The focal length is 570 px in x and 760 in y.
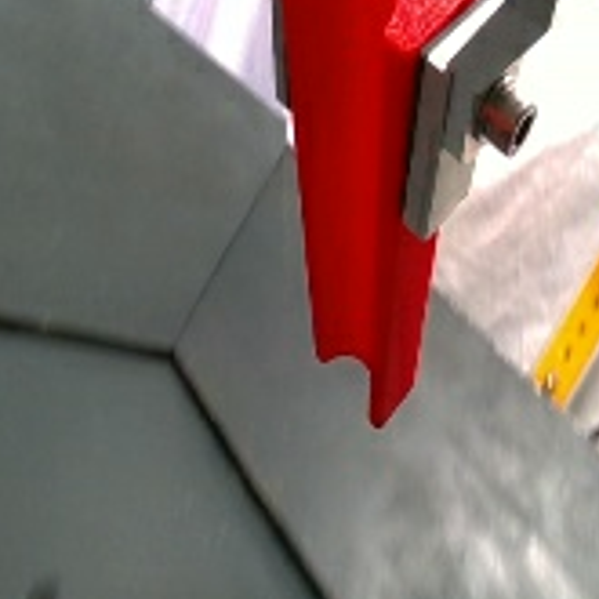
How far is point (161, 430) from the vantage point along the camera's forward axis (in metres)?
0.377

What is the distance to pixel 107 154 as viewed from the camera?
1.330ft

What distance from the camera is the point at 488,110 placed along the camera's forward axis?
0.107 metres

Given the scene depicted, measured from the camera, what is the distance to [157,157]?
1.456 feet

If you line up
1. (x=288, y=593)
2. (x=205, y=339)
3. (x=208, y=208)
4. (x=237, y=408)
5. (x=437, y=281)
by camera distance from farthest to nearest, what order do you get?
(x=437, y=281) → (x=208, y=208) → (x=205, y=339) → (x=237, y=408) → (x=288, y=593)

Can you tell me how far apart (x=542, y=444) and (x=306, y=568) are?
17.8 cm

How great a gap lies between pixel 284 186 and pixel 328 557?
283 mm

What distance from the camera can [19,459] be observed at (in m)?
0.282

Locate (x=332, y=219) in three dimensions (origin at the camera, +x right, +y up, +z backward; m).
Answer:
(0.011, 0.019, -0.180)

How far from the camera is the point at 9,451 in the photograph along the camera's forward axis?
0.281 metres

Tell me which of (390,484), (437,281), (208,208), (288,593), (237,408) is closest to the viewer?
(288,593)

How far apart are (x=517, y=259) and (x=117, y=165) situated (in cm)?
36.1

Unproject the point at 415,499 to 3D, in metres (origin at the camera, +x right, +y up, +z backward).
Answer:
(0.076, -0.098, -0.375)

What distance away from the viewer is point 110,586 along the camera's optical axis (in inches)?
10.38

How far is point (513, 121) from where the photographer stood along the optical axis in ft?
0.345

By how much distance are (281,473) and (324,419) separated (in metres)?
0.045

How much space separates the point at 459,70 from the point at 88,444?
278mm

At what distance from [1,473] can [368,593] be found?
0.204 m

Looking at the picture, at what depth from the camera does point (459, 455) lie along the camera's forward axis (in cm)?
39.2

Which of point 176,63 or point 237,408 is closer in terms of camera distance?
point 237,408

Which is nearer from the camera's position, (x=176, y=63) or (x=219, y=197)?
(x=176, y=63)

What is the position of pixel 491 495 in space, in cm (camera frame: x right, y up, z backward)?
(12.8, -9.7, -37.6)

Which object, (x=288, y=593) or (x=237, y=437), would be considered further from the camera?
(x=237, y=437)
